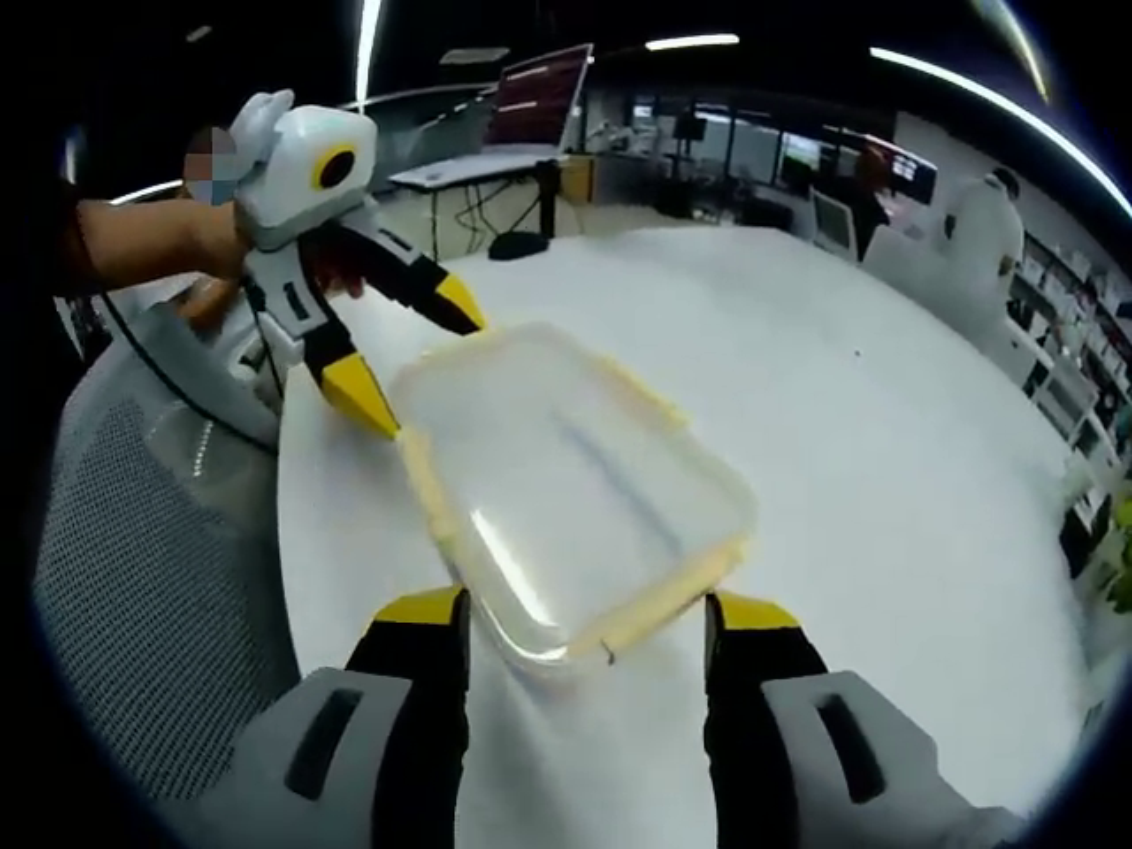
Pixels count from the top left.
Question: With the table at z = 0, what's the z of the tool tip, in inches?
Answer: 2.0

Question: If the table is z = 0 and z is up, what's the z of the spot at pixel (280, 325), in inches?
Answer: 4.8

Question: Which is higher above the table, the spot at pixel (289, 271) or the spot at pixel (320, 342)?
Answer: spot at pixel (289, 271)

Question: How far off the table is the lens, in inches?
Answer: 7.1

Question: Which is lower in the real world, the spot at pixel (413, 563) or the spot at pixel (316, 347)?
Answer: spot at pixel (413, 563)

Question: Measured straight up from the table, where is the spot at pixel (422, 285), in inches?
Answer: 4.0

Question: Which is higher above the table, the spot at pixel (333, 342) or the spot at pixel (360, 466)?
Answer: spot at pixel (333, 342)

